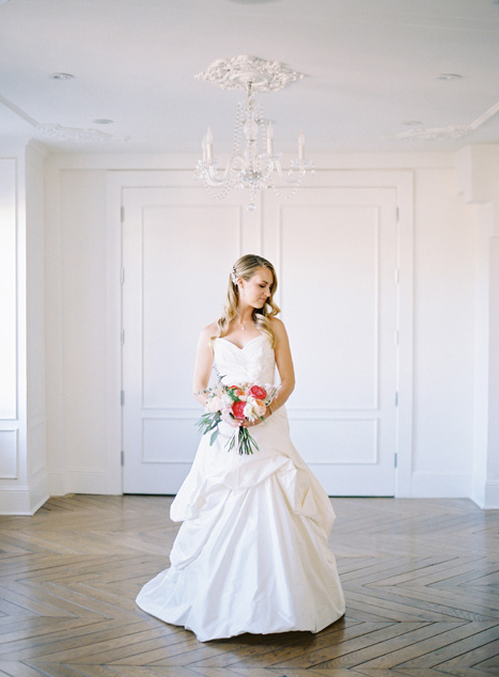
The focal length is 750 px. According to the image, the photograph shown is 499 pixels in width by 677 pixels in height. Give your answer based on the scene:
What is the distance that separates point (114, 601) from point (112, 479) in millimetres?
2353

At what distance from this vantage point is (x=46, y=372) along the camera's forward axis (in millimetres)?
6184

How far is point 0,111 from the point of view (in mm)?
4723

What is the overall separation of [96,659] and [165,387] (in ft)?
10.2

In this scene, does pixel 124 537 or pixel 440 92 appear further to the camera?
pixel 124 537

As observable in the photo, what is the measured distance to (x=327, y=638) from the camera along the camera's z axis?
11.4 ft

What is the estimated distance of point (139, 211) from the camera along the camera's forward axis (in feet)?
20.2

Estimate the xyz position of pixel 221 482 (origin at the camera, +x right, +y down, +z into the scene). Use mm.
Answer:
(-131, 680, 3559)

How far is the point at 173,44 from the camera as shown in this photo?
137 inches

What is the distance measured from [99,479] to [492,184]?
3931 mm

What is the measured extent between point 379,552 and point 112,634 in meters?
1.93

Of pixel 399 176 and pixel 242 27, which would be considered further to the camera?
pixel 399 176

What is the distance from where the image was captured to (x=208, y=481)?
360cm

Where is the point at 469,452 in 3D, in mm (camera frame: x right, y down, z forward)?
(1811, 936, 6188)

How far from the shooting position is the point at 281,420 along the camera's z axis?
374cm

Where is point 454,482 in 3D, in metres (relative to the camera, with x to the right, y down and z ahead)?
(1.69, 1.18, 6.19)

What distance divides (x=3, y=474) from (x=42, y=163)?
2.47 m

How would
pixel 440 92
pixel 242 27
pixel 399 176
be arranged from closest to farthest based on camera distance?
pixel 242 27 < pixel 440 92 < pixel 399 176

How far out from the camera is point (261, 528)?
3.46 m

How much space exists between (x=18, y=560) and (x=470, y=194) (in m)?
4.14

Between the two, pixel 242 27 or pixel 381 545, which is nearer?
pixel 242 27

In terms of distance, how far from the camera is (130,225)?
20.2 feet

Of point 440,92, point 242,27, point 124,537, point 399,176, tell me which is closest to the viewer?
point 242,27
